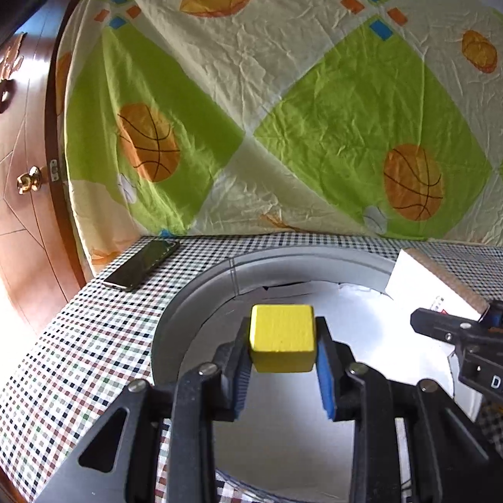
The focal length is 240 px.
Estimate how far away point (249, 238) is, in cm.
46.4
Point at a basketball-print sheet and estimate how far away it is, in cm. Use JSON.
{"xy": [406, 119], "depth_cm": 32.6}
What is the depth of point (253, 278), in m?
0.284
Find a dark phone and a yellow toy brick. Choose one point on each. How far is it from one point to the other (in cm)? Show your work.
Dark phone: at (131, 273), depth ≈ 33.2 cm
Yellow toy brick: at (282, 334), depth ≈ 10.0 cm
Gap in the image plane ≈ 24.8 cm
Depth gap = 33.2 − 10.0 = 23.2 cm
Total distance = √(gap in the image plane² + depth gap²) = √(24.8² + 23.2²) = 34.0 cm
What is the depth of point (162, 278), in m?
0.335
